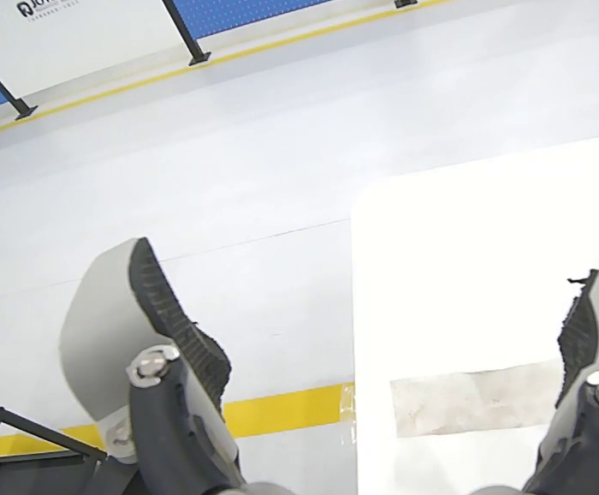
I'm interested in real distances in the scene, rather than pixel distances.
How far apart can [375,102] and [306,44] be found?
0.968 m

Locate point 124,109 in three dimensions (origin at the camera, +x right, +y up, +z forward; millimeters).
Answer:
(-1066, 848, 2711)

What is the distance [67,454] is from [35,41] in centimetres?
285.8

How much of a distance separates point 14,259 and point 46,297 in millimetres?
404

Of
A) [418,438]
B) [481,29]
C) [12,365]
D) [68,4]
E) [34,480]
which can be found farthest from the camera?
[68,4]

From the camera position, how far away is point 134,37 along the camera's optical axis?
9.417 ft

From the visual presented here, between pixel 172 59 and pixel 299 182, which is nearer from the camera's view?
pixel 299 182

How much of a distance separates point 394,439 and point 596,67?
1.936m

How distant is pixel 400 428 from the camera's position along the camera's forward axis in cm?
30.8

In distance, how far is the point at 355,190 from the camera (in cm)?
149.2

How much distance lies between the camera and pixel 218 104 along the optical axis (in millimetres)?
2346

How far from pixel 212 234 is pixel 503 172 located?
1.283m

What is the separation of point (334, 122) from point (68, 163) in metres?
1.507

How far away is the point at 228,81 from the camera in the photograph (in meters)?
2.518

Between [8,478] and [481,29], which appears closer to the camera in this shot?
[8,478]

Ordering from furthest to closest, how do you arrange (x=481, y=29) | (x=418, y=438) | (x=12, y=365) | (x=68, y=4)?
(x=68, y=4) → (x=481, y=29) → (x=12, y=365) → (x=418, y=438)

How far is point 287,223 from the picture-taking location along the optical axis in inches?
58.77

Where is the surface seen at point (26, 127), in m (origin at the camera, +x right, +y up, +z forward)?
(-1.837, 0.812, 3.042)

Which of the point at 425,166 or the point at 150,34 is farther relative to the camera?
the point at 150,34

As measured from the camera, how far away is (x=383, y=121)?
173.1cm

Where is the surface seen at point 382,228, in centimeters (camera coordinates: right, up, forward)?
(9.2, 2.2, 45.3)

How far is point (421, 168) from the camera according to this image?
1.460 m

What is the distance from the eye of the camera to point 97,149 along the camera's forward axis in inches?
95.56
